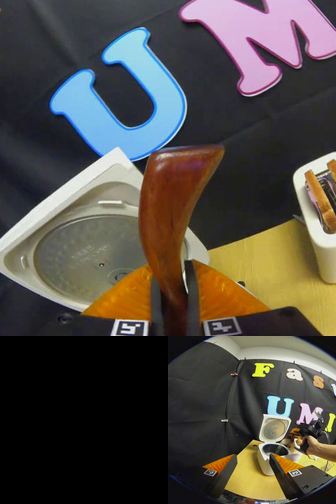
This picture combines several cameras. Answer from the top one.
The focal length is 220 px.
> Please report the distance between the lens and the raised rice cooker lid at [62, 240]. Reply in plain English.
Depth: 7.8 inches.
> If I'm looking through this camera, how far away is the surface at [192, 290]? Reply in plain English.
Maybe 3.7 inches.
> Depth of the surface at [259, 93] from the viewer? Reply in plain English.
17.0 inches from the camera.
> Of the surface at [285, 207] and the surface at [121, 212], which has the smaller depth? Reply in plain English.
The surface at [121, 212], it seems.
